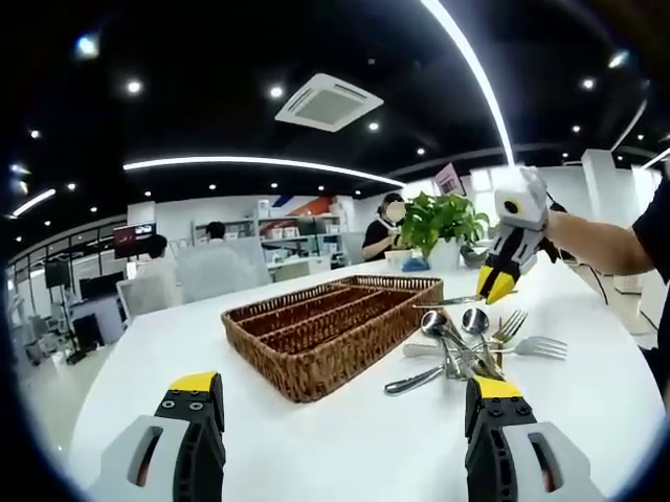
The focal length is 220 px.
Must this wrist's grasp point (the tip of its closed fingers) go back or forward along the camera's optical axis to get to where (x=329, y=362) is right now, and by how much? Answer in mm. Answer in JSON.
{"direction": "forward", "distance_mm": 68}

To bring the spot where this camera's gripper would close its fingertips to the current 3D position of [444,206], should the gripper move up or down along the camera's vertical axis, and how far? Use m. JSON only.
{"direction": "up", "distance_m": 0.269}

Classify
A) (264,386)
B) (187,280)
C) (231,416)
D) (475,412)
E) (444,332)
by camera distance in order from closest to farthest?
(475,412) → (231,416) → (264,386) → (444,332) → (187,280)

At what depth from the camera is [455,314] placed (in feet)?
1.07

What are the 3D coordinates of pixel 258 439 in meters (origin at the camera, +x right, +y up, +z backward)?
(-0.066, -0.126, -0.118)

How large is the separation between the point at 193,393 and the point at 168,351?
0.31 metres

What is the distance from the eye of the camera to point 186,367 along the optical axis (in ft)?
0.72

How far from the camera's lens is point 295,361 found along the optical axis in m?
0.17

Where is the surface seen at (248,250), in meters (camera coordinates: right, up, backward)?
(-0.485, 0.092, -1.013)

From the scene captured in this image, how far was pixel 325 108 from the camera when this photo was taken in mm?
1769

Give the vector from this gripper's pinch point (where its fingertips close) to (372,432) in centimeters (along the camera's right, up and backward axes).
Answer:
(2.0, -6.5, -0.1)

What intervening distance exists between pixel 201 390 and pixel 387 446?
118mm

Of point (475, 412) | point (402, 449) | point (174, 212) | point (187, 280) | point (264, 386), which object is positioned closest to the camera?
point (475, 412)

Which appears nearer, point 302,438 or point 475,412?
point 475,412

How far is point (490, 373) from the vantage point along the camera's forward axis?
0.513ft

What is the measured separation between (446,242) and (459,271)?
116 mm

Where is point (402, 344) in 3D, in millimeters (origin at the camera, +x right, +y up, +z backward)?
(68, -92, -254)

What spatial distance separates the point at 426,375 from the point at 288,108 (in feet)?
7.70

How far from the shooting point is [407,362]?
0.21m

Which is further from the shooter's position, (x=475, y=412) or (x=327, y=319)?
(x=327, y=319)

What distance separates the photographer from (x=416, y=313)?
304 mm

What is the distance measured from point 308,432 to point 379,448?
54 millimetres

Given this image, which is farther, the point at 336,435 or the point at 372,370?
the point at 372,370

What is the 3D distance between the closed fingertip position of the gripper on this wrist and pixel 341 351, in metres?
0.09

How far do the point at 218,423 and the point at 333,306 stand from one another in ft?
1.16

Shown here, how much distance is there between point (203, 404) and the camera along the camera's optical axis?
0.207 ft

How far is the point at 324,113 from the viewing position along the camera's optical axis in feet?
6.08
